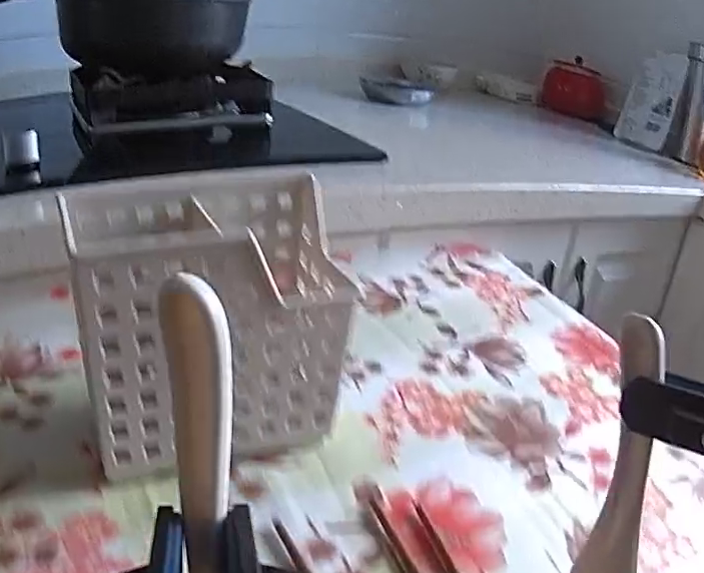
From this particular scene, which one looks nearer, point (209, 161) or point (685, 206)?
point (209, 161)

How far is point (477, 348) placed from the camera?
51.1cm

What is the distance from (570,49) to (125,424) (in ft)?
4.341

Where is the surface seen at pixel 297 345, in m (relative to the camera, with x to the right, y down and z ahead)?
(-0.029, 0.031, 0.332)

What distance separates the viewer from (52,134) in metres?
0.606

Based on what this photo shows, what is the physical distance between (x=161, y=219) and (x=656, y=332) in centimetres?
26.2

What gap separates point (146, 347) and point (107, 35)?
0.450 m

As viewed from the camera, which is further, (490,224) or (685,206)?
(685,206)

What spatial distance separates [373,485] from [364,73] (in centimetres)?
96.6

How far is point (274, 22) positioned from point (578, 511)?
37.10 inches

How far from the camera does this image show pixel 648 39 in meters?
1.099

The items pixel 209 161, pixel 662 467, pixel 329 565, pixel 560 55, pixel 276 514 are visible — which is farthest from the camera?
pixel 560 55

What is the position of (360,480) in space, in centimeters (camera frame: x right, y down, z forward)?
(0.7, 11.3, 35.3)

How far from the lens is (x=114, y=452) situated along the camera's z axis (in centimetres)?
30.5

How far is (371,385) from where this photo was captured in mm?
442

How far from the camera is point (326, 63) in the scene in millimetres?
1113

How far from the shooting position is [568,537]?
33.4 centimetres

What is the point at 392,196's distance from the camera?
1.795 feet

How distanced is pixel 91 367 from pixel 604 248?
71.9cm

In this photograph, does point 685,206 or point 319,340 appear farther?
point 685,206

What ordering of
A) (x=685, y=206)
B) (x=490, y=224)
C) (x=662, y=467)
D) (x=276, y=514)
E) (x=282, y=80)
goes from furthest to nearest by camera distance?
(x=282, y=80), (x=685, y=206), (x=490, y=224), (x=662, y=467), (x=276, y=514)

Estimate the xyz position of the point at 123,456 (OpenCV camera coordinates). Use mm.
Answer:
(-122, 91, 309)

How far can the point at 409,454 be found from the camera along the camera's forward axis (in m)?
0.381
